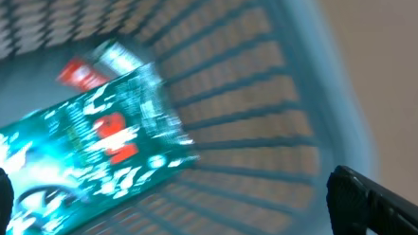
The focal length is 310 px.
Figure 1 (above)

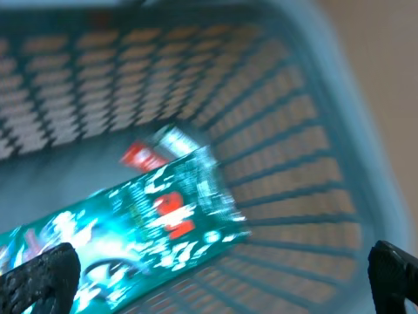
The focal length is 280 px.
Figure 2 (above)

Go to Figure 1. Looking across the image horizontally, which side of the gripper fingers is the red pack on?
left
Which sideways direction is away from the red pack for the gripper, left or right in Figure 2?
right
